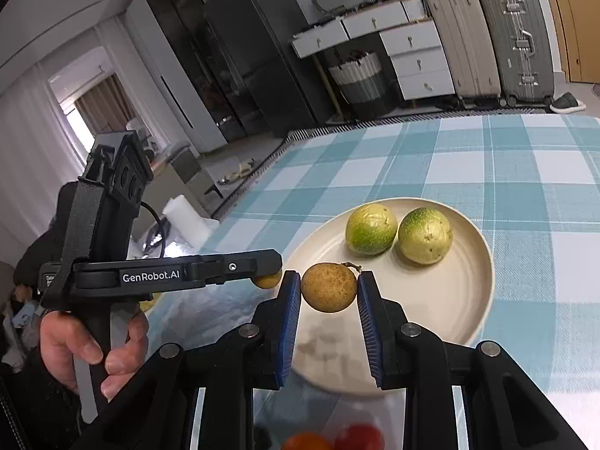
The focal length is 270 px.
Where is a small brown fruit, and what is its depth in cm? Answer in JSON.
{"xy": [328, 286], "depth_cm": 11.0}
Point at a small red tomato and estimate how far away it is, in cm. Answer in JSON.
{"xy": [357, 436], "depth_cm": 12.1}
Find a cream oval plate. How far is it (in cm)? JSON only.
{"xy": [449, 295], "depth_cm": 19.4}
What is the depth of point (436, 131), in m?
0.40
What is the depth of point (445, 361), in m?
0.06
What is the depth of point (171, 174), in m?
1.11
